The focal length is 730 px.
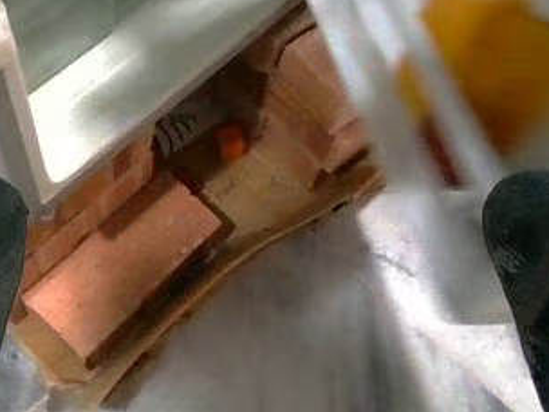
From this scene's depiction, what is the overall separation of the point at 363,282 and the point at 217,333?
0.606 ft

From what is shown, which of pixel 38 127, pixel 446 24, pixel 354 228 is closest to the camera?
pixel 446 24

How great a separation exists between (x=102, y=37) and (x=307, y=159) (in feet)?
1.06

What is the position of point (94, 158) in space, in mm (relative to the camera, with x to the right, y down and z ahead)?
(-155, -41, 616)

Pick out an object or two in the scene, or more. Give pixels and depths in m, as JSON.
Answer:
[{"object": "orange bottle", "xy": [502, 40], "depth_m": 0.409}]

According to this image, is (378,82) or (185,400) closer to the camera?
(378,82)

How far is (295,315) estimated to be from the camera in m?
0.86

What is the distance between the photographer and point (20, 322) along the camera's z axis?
784 millimetres

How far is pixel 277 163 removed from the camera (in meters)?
0.92

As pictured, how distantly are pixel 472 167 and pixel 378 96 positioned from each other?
117mm

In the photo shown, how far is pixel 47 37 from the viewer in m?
0.59

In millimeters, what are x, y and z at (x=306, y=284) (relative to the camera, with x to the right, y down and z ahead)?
(35, 91, 873)

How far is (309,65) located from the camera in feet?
2.49

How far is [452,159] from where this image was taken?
444mm

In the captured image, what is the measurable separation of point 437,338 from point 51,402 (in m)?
0.44

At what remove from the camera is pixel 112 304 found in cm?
75.9

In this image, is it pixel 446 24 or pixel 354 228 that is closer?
pixel 446 24

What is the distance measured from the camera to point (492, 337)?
88.5cm
